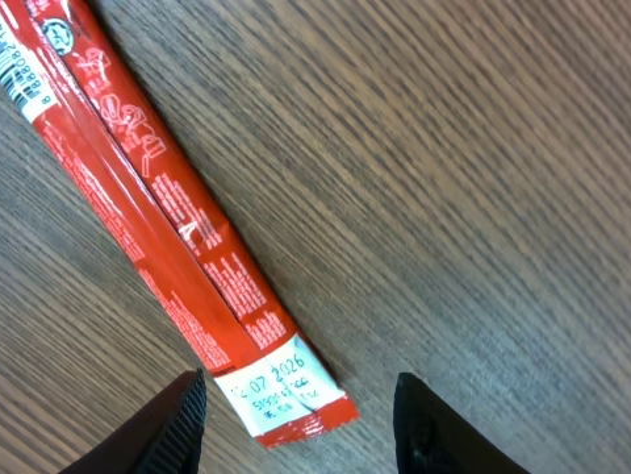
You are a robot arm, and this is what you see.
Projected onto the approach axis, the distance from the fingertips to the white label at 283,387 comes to 2.1 centimetres.
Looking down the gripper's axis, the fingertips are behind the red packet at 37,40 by 3.9 centimetres.
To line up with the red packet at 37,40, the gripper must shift left.
